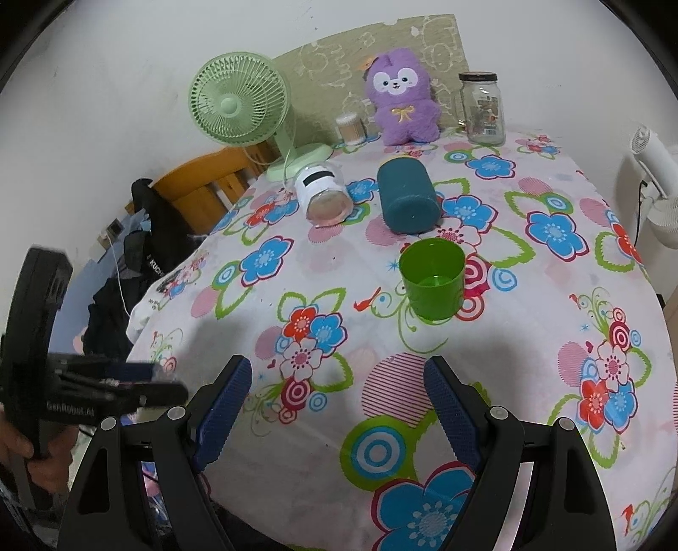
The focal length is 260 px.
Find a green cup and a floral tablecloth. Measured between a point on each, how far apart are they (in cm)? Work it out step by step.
Green cup: at (432, 278), depth ≈ 22.1 cm
Floral tablecloth: at (551, 296), depth ≈ 16.9 cm
Difference in the image plane ≈ 10.2 cm
Depth difference = 22.1 - 16.9 = 5.2 cm
Straight-line distance = √(difference in the image plane² + depth difference²) = √(10.2² + 5.2²) = 11.4 cm
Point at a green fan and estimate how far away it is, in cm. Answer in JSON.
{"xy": [241, 106], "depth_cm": 37.2}
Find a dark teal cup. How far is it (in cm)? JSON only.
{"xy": [406, 195], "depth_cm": 24.4}
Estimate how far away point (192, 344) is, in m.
0.29
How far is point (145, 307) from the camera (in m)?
0.53
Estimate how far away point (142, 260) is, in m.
0.79
